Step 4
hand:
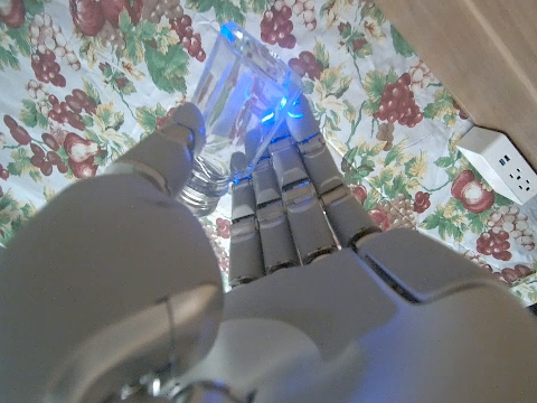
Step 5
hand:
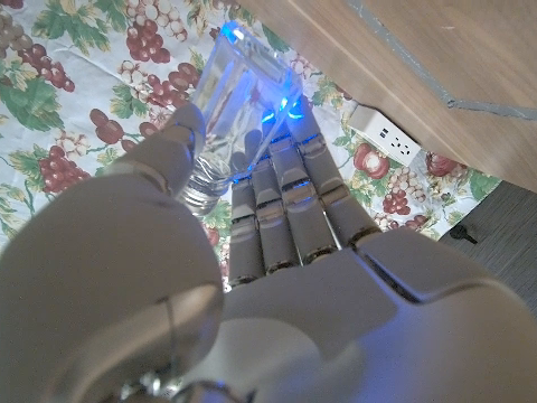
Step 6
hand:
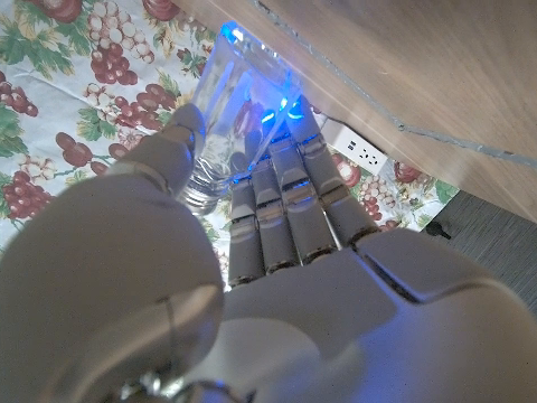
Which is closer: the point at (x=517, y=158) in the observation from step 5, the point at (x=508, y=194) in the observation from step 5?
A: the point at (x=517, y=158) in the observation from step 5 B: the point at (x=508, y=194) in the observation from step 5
A

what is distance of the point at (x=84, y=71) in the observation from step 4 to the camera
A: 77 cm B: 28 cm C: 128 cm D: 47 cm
D

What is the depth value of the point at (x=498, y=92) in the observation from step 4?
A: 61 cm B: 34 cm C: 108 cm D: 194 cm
B

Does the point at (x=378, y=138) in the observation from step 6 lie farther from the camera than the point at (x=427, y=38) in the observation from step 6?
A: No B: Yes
B

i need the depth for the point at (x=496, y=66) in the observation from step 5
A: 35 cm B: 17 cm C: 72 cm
B

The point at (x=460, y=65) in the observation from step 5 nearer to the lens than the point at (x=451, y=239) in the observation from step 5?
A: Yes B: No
A

